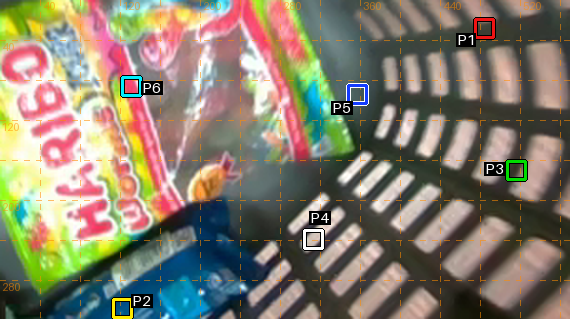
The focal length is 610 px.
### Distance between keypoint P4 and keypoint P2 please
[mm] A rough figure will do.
100

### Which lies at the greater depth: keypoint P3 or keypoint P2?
keypoint P2

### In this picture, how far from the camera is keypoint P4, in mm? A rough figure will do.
293

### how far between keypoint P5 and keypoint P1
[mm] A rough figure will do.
116

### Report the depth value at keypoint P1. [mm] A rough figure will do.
223

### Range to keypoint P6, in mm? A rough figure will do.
302

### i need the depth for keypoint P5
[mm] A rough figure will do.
334

